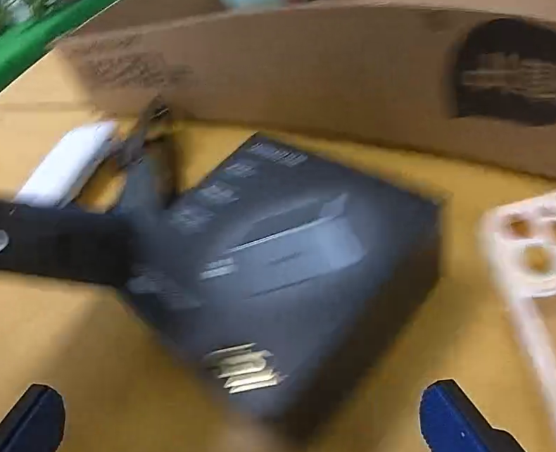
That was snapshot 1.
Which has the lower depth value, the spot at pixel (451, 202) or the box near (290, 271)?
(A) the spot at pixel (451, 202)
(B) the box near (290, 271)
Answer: (B) the box near (290, 271)
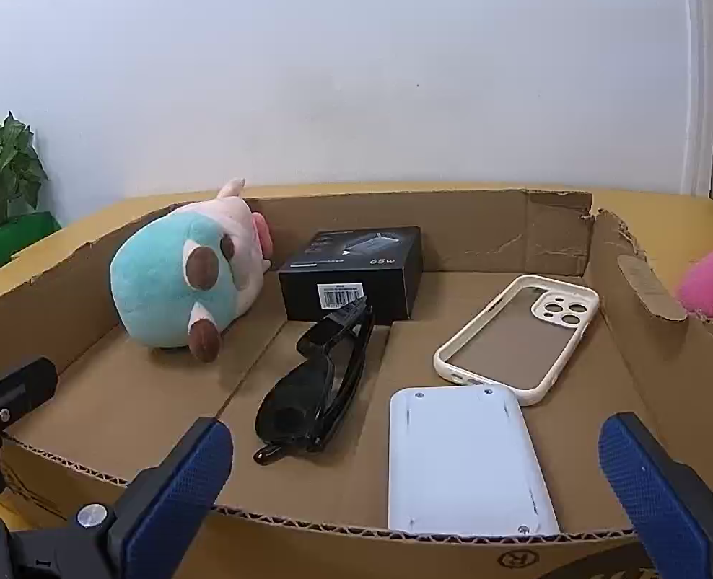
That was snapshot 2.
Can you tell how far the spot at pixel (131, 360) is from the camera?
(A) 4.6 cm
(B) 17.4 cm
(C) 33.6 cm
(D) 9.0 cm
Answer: (C) 33.6 cm
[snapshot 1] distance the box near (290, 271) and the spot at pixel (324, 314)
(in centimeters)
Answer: 2.1 cm
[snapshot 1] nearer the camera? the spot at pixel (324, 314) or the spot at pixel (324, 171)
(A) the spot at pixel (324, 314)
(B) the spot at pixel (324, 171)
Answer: (A) the spot at pixel (324, 314)
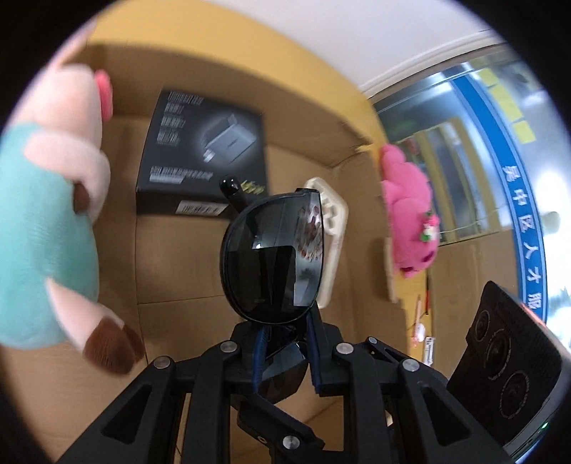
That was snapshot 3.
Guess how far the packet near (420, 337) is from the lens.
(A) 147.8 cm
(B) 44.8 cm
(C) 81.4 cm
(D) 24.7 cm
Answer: (B) 44.8 cm
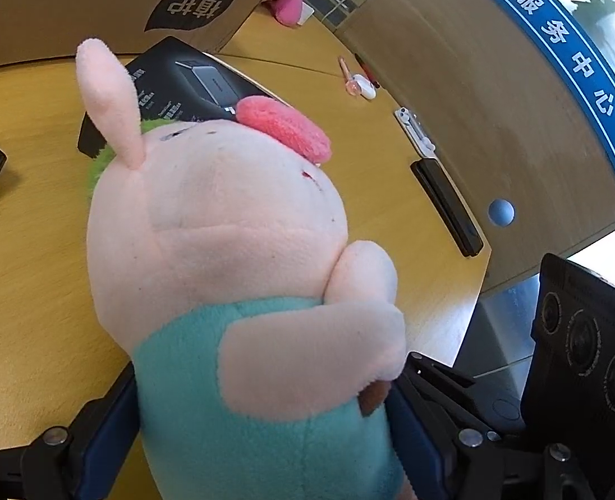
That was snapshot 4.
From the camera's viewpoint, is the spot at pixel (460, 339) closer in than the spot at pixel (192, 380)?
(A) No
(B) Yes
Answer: (A) No
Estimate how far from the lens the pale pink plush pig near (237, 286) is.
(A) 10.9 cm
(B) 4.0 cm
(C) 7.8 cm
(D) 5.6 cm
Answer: (C) 7.8 cm
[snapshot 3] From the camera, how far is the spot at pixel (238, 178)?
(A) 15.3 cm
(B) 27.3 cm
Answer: (A) 15.3 cm
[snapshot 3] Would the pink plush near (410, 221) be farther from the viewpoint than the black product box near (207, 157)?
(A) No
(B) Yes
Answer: (B) Yes
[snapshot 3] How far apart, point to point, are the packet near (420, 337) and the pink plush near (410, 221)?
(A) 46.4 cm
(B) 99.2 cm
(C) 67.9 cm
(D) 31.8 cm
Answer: (D) 31.8 cm
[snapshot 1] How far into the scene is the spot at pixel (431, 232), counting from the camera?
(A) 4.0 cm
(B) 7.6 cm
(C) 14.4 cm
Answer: (C) 14.4 cm
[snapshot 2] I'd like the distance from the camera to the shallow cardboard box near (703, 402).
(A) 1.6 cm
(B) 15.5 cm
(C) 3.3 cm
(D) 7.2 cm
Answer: (B) 15.5 cm
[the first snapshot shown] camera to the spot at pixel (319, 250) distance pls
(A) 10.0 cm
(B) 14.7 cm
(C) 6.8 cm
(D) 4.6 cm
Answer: (B) 14.7 cm
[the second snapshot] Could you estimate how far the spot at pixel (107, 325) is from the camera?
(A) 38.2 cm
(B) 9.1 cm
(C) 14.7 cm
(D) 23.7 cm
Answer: (A) 38.2 cm
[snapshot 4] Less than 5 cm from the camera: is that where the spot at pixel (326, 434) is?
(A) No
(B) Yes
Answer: (A) No
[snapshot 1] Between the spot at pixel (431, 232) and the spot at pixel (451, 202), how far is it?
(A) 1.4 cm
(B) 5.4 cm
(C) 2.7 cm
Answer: (B) 5.4 cm
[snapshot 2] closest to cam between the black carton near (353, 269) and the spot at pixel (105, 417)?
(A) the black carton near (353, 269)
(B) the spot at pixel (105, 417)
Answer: (B) the spot at pixel (105, 417)
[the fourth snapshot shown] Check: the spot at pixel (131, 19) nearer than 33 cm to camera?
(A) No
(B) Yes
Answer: (B) Yes
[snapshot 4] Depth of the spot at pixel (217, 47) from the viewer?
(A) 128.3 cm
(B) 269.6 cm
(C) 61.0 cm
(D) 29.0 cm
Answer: (D) 29.0 cm
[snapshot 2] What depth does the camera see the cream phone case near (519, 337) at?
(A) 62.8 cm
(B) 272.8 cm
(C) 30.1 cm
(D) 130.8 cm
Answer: (C) 30.1 cm
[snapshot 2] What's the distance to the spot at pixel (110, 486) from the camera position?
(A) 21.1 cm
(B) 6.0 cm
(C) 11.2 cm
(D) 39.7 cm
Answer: (C) 11.2 cm
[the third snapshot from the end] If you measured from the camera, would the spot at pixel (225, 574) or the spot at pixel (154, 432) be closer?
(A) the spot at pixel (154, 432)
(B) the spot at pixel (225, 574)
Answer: (B) the spot at pixel (225, 574)
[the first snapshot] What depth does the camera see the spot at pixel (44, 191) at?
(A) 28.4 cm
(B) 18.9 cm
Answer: (A) 28.4 cm
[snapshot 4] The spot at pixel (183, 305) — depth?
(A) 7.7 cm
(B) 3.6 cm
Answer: (A) 7.7 cm
